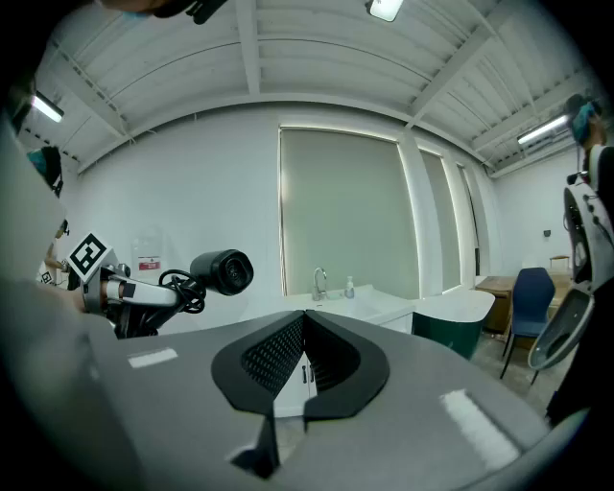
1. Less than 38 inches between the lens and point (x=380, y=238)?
No.
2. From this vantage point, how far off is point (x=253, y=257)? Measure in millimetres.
About 1067 millimetres from the camera.
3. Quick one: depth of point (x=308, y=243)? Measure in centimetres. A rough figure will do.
Approximately 126 centimetres.
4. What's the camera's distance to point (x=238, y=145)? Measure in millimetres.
It's roughly 1144 millimetres from the lens.
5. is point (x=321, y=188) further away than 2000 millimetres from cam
No.
